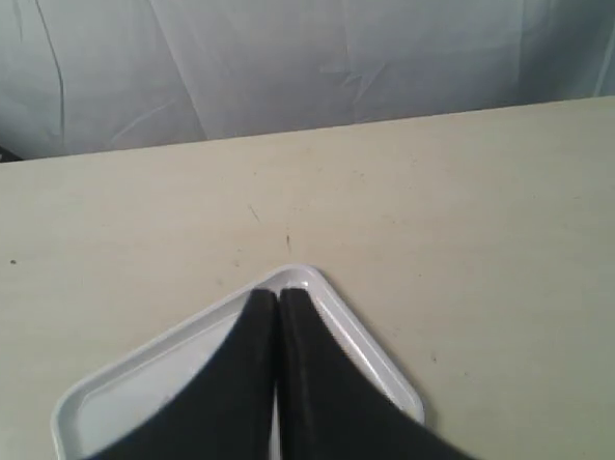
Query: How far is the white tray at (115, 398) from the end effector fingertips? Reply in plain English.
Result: I'd put it at 38.3 cm.
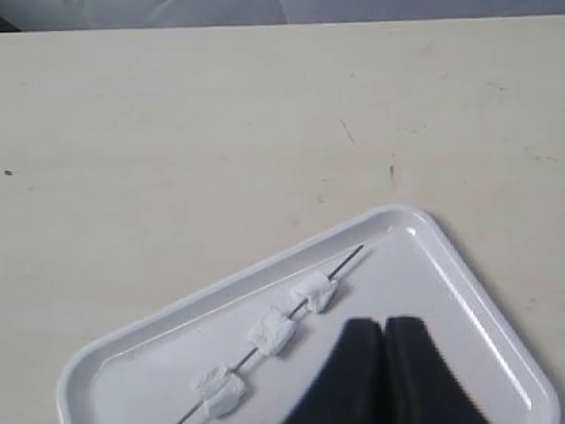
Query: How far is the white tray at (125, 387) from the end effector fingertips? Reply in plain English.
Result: I'd put it at 37.0 cm.
